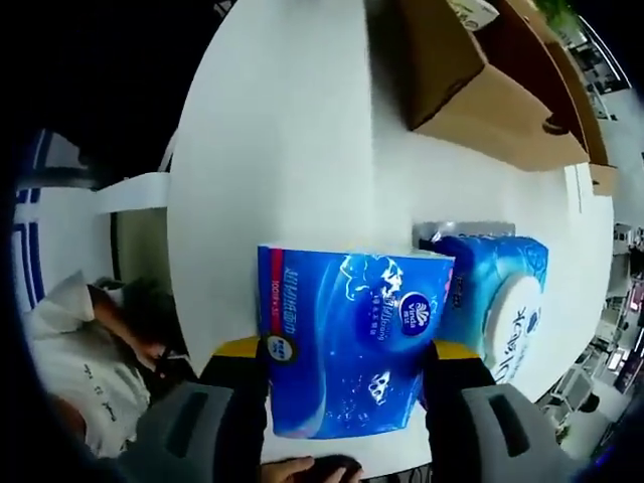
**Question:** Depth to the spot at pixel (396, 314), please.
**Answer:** about 8.6 cm

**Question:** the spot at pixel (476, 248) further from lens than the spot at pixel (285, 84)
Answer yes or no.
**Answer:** no

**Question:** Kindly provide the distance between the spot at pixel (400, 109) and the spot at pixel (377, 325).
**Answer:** about 15.9 cm

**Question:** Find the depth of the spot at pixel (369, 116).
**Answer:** about 13.9 cm

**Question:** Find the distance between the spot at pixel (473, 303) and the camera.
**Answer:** about 10.0 cm

